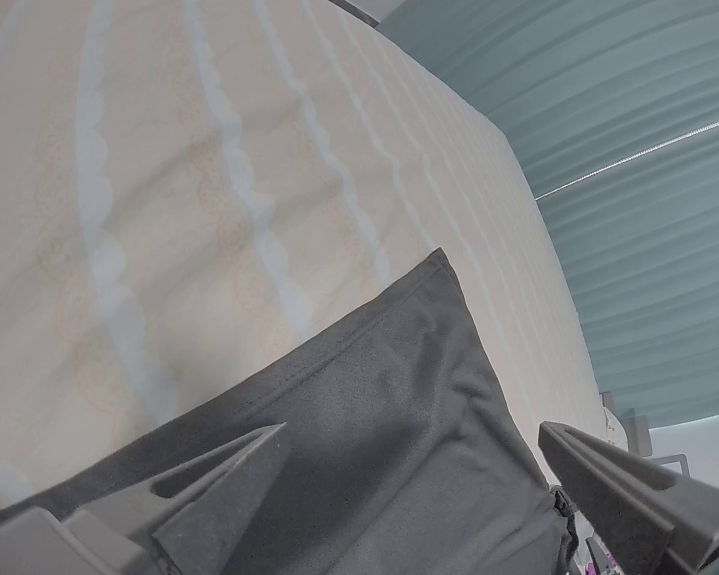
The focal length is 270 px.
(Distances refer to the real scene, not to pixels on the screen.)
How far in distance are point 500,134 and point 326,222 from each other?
113.3 cm

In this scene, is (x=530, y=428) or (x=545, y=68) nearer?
(x=530, y=428)

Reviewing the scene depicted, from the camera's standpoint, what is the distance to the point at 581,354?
30.34 inches

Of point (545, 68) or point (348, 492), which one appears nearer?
point (348, 492)

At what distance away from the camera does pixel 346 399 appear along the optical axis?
14.3 centimetres

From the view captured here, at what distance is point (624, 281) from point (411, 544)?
5.300 ft

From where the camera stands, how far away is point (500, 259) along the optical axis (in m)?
0.379

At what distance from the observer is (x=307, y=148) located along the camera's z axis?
0.184m

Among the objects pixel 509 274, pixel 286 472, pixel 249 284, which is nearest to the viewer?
pixel 286 472

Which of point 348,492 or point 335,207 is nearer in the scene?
point 348,492

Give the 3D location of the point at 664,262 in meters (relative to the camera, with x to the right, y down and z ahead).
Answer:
(1.506, -0.148, 0.819)

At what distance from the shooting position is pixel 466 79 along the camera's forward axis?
1.272 metres

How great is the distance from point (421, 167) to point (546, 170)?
1327mm

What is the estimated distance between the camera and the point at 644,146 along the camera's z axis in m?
0.756

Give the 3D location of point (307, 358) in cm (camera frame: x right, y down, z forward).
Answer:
(-2.7, 3.6, 13.8)

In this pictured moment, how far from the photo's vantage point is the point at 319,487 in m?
0.111

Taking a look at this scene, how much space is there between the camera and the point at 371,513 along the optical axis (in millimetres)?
121

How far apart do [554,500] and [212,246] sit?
466 millimetres

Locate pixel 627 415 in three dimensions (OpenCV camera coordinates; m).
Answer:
(1.714, 0.854, 1.108)

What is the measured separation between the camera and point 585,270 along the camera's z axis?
1134 mm

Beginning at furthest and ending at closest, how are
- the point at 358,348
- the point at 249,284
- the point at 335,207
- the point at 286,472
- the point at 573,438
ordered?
1. the point at 335,207
2. the point at 358,348
3. the point at 249,284
4. the point at 286,472
5. the point at 573,438

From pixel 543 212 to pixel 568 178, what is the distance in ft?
0.746

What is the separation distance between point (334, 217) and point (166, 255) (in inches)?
4.14
